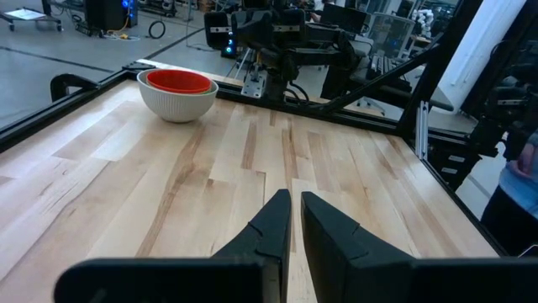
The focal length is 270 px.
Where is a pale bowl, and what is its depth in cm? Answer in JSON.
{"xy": [179, 107], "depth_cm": 48.4}
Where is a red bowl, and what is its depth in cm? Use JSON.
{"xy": [179, 82], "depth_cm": 56.8}
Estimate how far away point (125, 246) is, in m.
0.29
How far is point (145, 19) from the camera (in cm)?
491.6
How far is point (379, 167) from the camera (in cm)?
56.2
